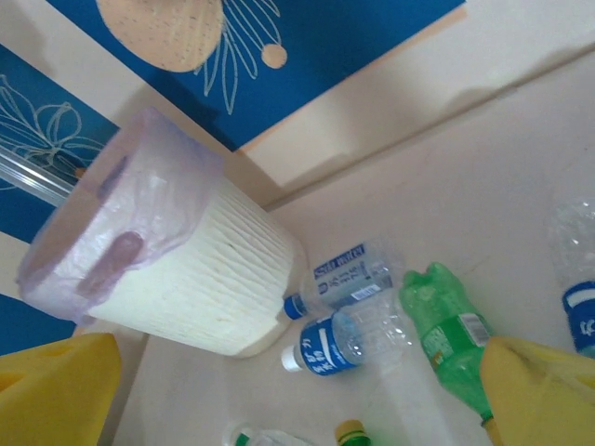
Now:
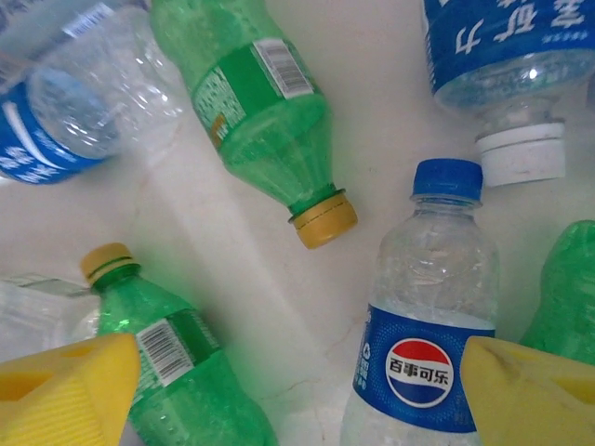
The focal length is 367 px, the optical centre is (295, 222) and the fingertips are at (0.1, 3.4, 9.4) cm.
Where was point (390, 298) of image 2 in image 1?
out of view
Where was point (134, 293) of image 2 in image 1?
out of view
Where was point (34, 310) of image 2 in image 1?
out of view
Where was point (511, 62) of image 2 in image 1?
out of view
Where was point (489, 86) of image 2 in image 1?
out of view
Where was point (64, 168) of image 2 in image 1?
[336, 367]
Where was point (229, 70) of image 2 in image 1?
[445, 328]
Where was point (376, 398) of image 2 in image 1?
out of view
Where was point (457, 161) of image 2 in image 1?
out of view
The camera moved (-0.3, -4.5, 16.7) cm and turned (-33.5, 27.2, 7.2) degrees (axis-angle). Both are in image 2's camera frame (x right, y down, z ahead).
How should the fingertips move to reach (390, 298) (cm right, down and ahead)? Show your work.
Same point in image 1: out of view, so can't triangulate
Depth ≈ 15.4 cm
Right of the camera = (x - centre x) * depth / focal length = (390 - 295) * 15.4 / 367 = 4.0 cm
Down from the camera = (y - centre y) * depth / focal length = (298 - 222) * 15.4 / 367 = 3.2 cm
From the fingertips = (right, down, depth) - fingertips = (4.0, 3.2, 15.4) - (0.1, 3.4, 9.4) = (3.9, -0.2, 6.0) cm
Is that point where the fingertips would close? no
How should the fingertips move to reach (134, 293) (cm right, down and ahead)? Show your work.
Same point in image 1: out of view, so can't triangulate
Depth ≈ 21.3 cm
Right of the camera = (x - centre x) * depth / focal length = (134 - 295) * 21.3 / 367 = -9.3 cm
Down from the camera = (y - centre y) * depth / focal length = (293 - 222) * 21.3 / 367 = 4.1 cm
From the fingertips = (right, down, depth) - fingertips = (-9.3, 4.1, 21.3) - (0.1, 3.4, 9.4) = (-9.4, 0.7, 11.9) cm
Is that point where the fingertips would close? no
